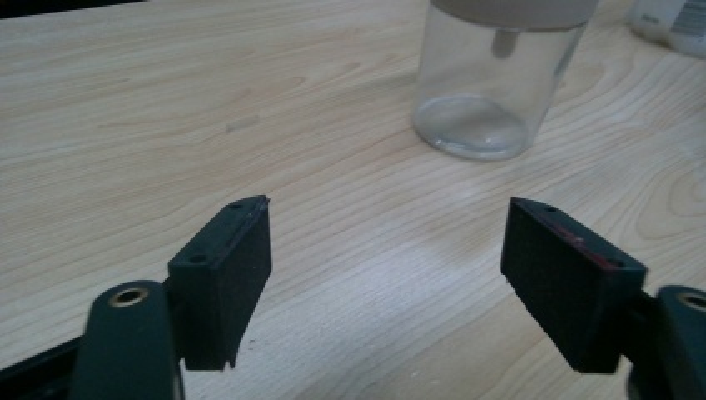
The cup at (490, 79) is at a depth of 7.0 inches.
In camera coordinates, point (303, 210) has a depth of 7.1 inches.
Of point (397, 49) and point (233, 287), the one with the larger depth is point (397, 49).
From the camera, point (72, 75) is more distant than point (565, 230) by 7.6 inches.
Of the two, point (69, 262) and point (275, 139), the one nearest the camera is point (69, 262).
